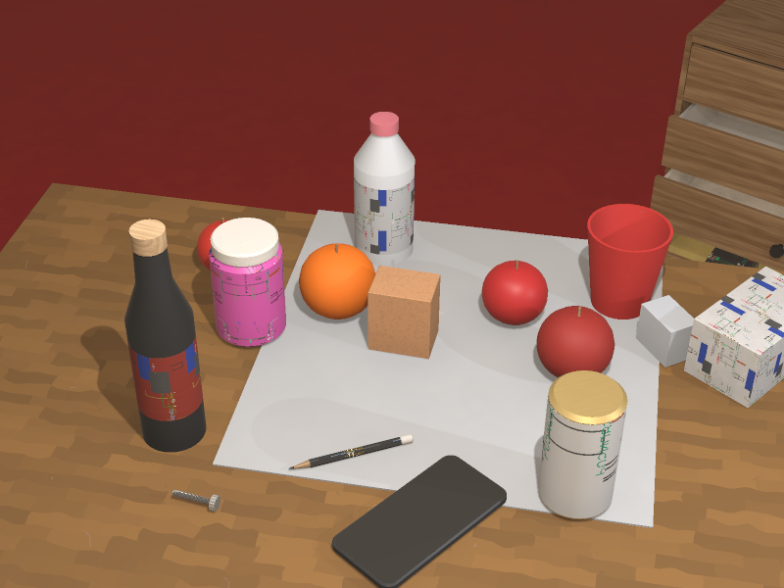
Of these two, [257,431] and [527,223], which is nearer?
[257,431]

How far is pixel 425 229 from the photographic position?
4.842ft

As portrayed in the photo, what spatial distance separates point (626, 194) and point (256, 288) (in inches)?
82.51

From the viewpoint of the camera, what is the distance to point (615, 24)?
395.6 centimetres

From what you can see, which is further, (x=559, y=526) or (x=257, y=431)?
(x=257, y=431)

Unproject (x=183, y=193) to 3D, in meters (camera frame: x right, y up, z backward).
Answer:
(-0.518, 0.250, -3.206)

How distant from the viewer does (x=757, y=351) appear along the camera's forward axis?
3.960ft

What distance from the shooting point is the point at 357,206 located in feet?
4.574

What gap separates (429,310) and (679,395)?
10.16 inches

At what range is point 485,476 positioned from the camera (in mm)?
1158

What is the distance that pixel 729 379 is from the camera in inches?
49.06

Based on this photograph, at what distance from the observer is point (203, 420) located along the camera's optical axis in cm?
120.3

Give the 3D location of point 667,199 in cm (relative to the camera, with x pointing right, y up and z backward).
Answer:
(55.4, 19.0, -259.0)

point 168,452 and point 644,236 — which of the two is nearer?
point 168,452

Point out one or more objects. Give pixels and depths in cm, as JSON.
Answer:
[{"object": "phone", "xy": [418, 521], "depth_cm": 111.5}, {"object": "block", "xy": [664, 330], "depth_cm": 127.1}]

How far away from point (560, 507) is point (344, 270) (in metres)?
0.336

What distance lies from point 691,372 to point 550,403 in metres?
0.264

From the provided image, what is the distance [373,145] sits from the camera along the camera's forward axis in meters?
1.349
